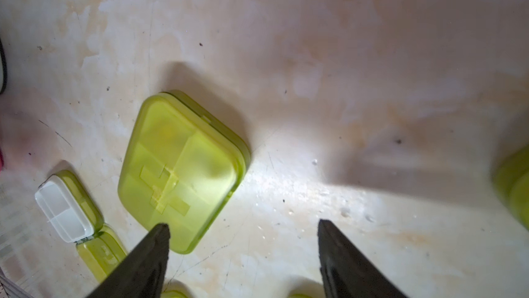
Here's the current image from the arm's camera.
> For the next grasp on the closed lime pillbox at (x=180, y=167), shift left or shift right?
Left.
> Compute the up-down displacement of the closed lime pillbox at (x=180, y=167) from the gripper's pointing axis in the gripper frame.
1.2 cm up.
> Would the hand remain short of the closed lime pillbox at (x=180, y=167) following a 5.9 cm forward move along its axis? (Y/N)
N.
